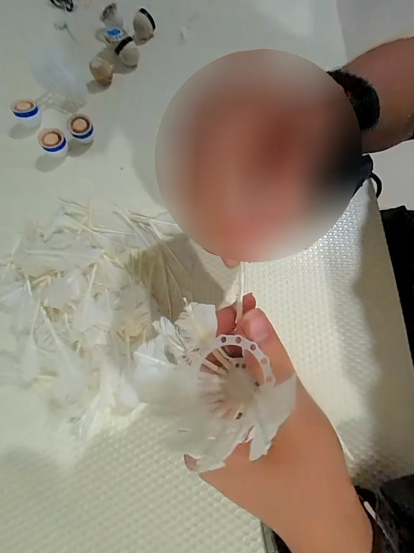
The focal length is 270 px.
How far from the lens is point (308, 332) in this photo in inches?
9.80

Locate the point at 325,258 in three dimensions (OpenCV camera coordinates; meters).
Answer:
(0.115, -0.019, 0.268)

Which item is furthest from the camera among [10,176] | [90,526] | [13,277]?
[10,176]

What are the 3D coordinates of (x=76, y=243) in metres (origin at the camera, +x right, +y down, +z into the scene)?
(-0.129, -0.033, 0.263)

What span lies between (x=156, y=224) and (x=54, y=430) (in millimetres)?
199

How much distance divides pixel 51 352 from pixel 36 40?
0.43 metres

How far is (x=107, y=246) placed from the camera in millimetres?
270

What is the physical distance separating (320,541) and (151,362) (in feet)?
0.49

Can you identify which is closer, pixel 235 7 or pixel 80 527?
pixel 80 527

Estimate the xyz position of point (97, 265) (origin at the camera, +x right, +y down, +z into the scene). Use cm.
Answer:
(-10.5, -1.1, 25.8)

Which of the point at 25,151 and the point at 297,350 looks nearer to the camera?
the point at 297,350

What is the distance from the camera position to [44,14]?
37.7 cm

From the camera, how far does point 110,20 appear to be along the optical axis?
0.34m

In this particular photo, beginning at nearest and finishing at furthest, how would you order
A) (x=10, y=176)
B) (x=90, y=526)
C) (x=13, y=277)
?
1. (x=90, y=526)
2. (x=13, y=277)
3. (x=10, y=176)

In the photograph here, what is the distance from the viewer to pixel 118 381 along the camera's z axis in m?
0.23

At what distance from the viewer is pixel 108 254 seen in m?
0.27

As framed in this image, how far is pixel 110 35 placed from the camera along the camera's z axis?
1.104ft

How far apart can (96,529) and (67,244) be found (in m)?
0.23

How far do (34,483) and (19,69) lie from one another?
48.5cm

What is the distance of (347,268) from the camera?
0.27 meters

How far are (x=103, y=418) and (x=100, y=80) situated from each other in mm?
381

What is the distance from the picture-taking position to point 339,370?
0.780 feet

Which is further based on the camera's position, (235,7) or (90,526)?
(235,7)
